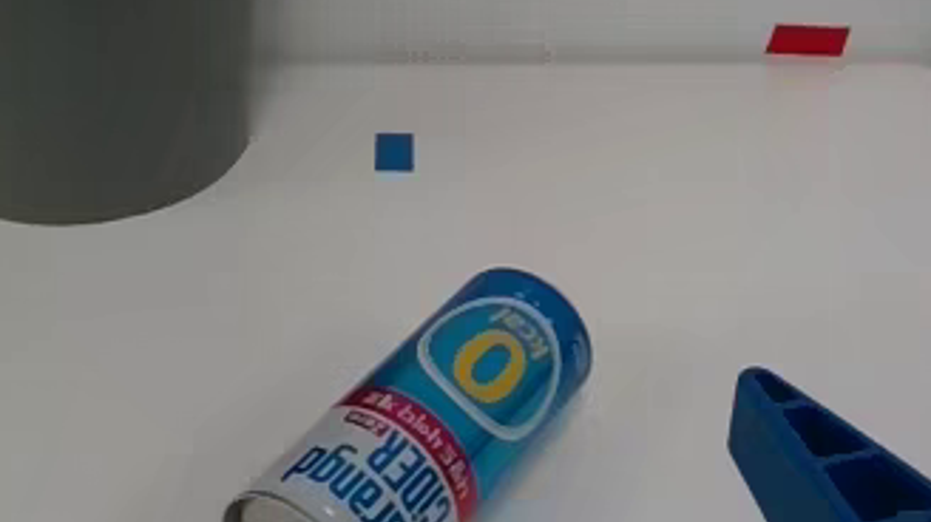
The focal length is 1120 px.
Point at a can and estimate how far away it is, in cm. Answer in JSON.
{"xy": [407, 463], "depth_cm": 30.8}
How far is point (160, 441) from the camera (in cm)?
38.3
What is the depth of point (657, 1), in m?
0.64
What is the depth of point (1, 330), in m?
0.44
